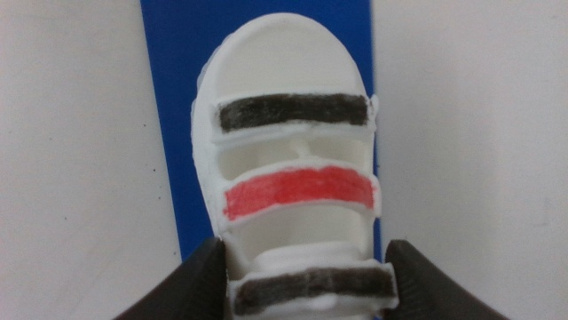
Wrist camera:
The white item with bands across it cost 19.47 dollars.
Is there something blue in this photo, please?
Yes, there is.
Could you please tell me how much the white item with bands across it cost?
It cost 19.47 dollars.
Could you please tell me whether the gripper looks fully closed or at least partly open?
The gripper is at least partly open, with a gap between its two fingers.
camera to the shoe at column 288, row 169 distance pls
around 9.9 cm
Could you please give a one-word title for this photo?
Footwear
